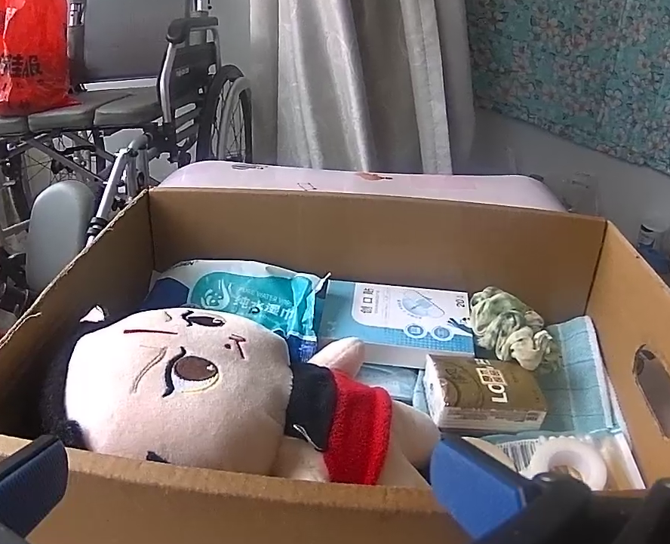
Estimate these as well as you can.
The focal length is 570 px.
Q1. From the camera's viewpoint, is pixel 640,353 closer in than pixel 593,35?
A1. Yes

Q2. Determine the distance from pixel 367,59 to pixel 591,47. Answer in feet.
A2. Roughly 2.9ft.

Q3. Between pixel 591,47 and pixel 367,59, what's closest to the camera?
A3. Pixel 367,59.

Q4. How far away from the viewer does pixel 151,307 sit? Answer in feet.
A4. 1.3ft.

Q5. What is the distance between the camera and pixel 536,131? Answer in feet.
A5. Looks like 5.0ft.

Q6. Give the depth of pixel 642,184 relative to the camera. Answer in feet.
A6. Estimated at 5.1ft.

